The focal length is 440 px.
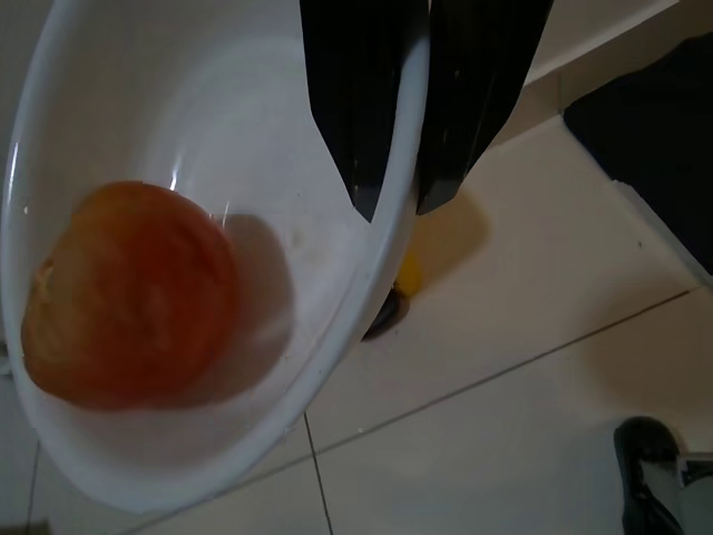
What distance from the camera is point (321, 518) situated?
0.654m

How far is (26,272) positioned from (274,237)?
0.104 metres

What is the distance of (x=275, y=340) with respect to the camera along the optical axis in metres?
0.131

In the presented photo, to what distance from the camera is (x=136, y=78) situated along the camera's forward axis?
0.162 m

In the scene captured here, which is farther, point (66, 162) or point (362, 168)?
point (66, 162)

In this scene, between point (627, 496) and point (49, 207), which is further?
point (627, 496)

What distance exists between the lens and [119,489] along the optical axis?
0.105m

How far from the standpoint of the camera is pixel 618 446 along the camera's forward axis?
1.767 feet

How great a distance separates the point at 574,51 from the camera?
24.66 inches

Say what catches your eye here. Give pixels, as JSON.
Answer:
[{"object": "white bowl", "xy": [135, 446]}, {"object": "tiled floor", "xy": [501, 422]}]

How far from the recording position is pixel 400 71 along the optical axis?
0.065m

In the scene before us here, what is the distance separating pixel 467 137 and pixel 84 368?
0.359ft

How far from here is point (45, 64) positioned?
0.155m

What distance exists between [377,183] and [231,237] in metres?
0.087

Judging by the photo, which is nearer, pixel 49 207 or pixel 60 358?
pixel 60 358

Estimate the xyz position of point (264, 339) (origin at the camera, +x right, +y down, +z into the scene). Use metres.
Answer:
(-0.028, 0.019, 0.132)

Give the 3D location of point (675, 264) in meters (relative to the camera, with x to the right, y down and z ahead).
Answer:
(0.424, -0.014, 0.581)
